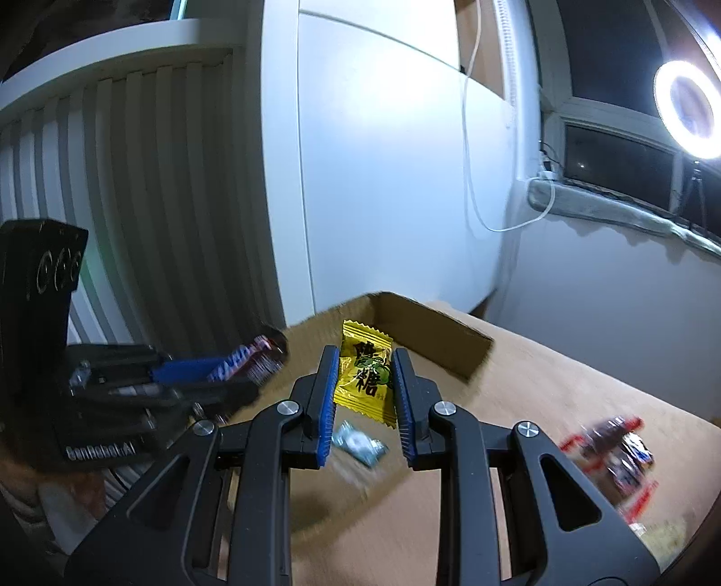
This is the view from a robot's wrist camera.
| camera-to-spot at pixel (345, 366) distance (centimeters) | 11.9 |
| yellow candy packet pixel | (364, 371) |
| small teal-and-white sweet pixel | (358, 444) |
| the spot at pixel (544, 352) or the spot at pixel (513, 399) farther away | spot at pixel (544, 352) |
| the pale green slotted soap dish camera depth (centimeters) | Not in the image |
